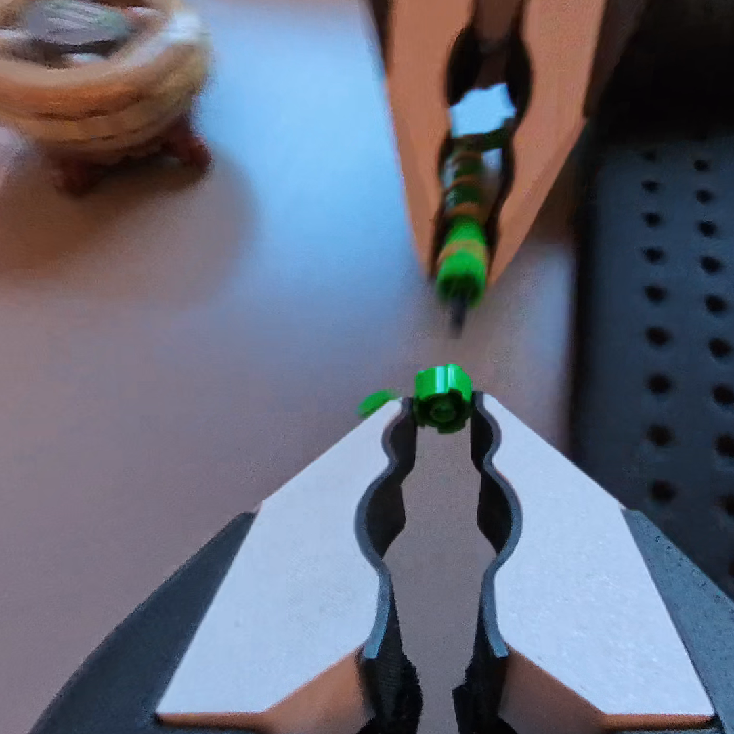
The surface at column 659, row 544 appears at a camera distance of 78 mm.
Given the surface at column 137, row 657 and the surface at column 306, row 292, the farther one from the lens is the surface at column 306, row 292.
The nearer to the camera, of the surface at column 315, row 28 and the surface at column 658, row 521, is the surface at column 658, row 521.
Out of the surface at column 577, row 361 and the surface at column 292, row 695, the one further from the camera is the surface at column 577, row 361.
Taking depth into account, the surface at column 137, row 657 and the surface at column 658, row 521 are 146 mm apart.
